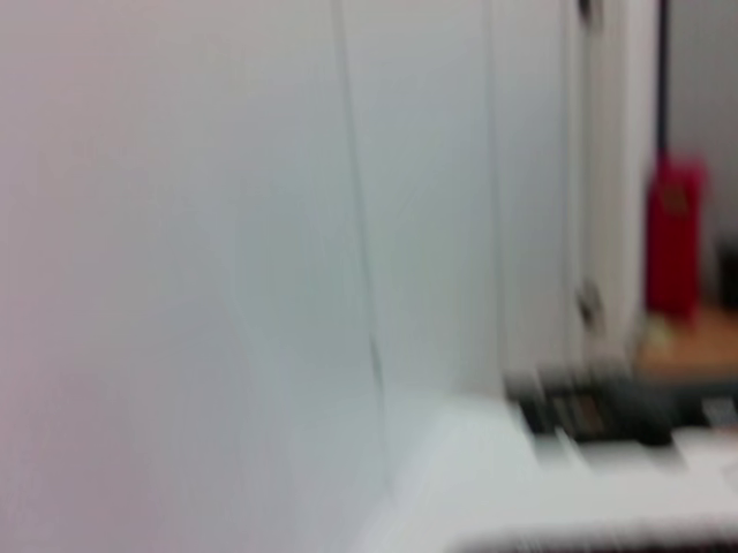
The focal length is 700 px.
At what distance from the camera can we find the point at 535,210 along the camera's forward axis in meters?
1.039

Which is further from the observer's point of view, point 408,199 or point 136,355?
point 408,199

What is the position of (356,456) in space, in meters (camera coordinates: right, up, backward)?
(-0.004, -0.153, -0.608)

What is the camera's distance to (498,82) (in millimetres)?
849

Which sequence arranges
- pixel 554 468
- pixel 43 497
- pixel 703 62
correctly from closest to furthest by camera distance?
pixel 43 497 < pixel 554 468 < pixel 703 62

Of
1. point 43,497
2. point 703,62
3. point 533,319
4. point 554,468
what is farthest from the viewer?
point 703,62

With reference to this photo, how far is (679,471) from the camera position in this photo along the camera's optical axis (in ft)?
2.340

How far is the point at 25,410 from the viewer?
1.092 ft

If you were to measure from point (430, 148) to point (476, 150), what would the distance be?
0.435ft

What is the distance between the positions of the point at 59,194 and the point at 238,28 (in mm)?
158

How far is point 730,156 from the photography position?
167.6 cm

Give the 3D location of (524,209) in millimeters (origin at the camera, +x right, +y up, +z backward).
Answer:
(230, 100, -993)

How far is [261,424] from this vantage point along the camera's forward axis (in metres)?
0.479

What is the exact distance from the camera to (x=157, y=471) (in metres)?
0.403

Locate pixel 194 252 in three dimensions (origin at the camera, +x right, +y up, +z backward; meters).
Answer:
(-0.098, 0.016, -0.412)

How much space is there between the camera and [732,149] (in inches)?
65.75

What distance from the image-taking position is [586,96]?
4.145 feet

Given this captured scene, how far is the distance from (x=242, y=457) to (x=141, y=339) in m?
0.126

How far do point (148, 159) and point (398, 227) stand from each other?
0.305 m

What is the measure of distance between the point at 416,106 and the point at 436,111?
49mm

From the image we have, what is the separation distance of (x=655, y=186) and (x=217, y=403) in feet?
4.583

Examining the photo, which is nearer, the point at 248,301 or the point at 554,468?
the point at 248,301

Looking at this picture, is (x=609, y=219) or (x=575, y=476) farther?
(x=609, y=219)
